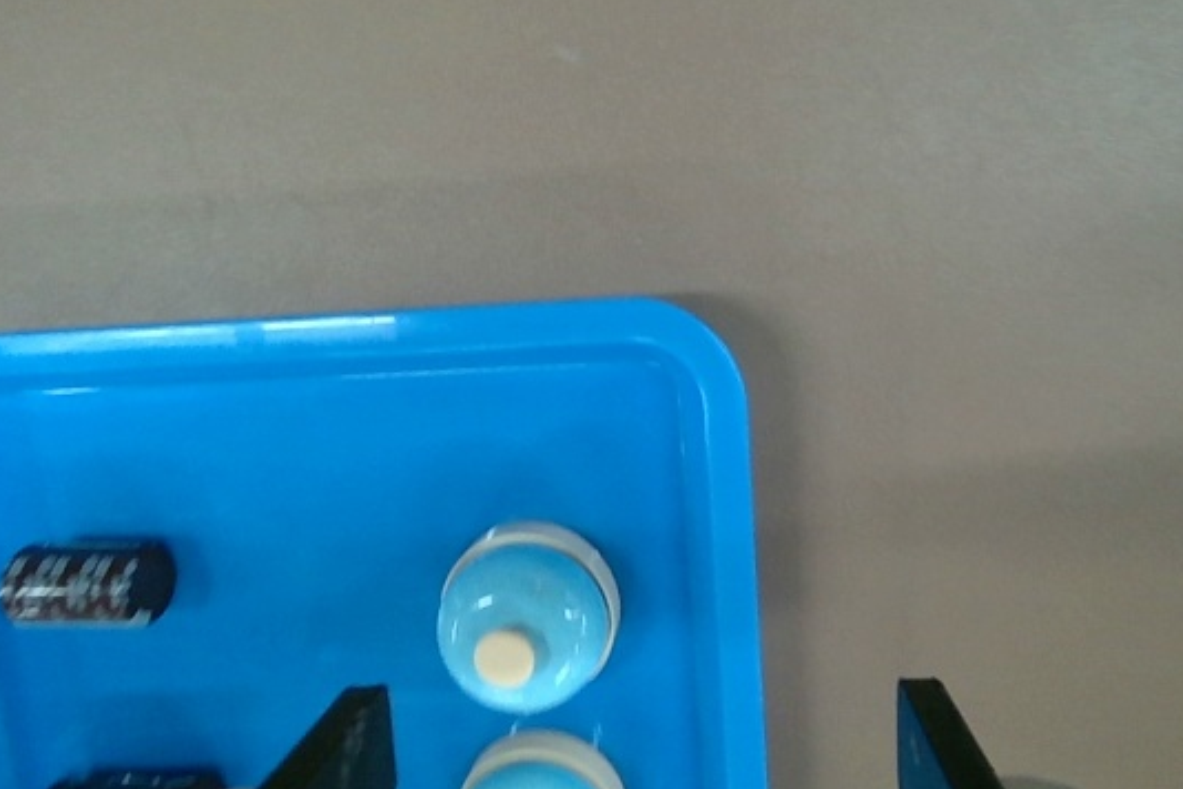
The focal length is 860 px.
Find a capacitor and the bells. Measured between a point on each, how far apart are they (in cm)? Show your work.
Capacitor: pixel (87, 583), depth ≈ 29.8 cm
Bells: pixel (530, 617), depth ≈ 28.4 cm
Difference in the image plane ≈ 15.9 cm
Depth difference = 29.8 - 28.4 = 1.4 cm
Distance = √(difference in the image plane² + depth difference²) = √(15.9² + 1.4²) = 16.0 cm
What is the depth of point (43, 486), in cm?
32.2
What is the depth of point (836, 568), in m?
0.313
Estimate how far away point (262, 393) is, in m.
0.310
